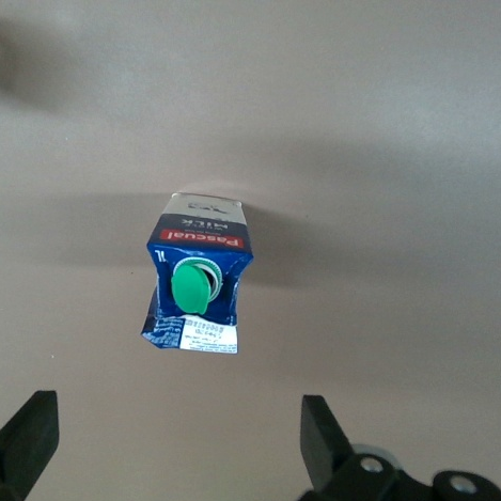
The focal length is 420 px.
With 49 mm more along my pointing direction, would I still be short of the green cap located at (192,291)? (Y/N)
Y
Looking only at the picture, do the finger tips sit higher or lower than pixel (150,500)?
Higher
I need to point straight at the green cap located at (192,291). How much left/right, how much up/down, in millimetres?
Right: 2 mm, then up: 35 mm
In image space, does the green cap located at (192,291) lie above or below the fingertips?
Above
